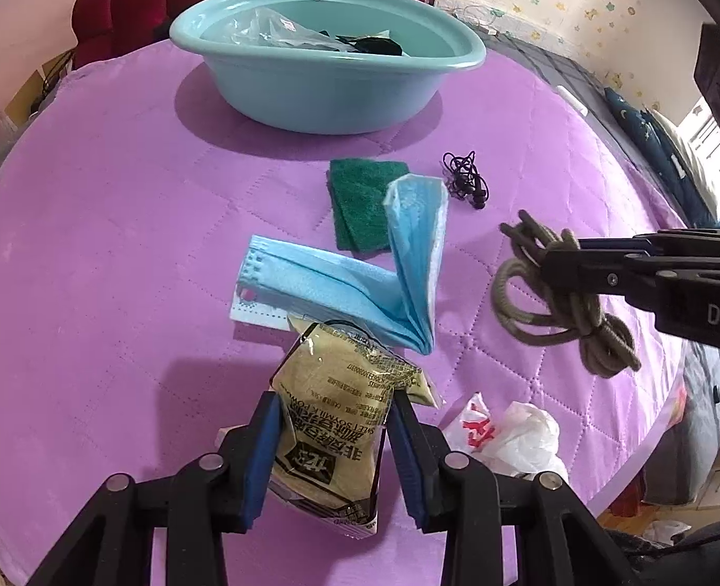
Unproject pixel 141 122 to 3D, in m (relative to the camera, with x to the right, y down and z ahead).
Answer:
(-0.203, -0.170, 0.225)

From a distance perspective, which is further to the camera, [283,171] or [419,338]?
[283,171]

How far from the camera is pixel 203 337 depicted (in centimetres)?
16.6

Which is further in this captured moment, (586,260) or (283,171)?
(283,171)

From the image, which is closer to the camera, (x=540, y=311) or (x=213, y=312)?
(x=213, y=312)

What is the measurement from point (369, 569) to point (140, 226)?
26.4cm

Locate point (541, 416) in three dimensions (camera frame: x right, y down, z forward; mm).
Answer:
(97, 62, 141)

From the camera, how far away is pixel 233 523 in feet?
0.189

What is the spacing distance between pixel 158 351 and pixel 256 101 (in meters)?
0.184

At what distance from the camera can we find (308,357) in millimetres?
121

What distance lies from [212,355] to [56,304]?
130 millimetres

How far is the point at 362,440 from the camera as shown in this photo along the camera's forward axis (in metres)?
0.109

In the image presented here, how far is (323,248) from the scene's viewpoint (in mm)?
203

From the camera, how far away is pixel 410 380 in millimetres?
119

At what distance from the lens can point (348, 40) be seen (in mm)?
242

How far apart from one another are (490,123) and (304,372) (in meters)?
0.326

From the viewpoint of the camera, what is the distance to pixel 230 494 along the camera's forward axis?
0.207 feet
